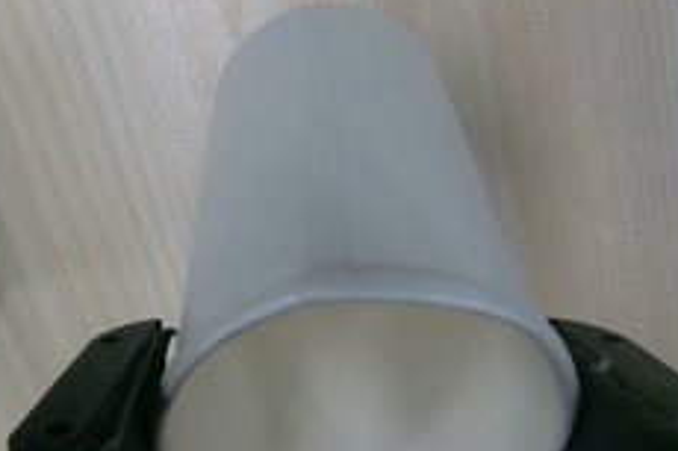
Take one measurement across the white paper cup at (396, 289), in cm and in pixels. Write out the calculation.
Physical size ≈ 4.5 cm
Endpoints: (192, 252), (543, 317)
Size in the image = √((543 - 192)² + (317 - 252)²) = 357 px
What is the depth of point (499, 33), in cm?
17.5
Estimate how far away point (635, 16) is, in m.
0.167
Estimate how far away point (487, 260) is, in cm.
7.6
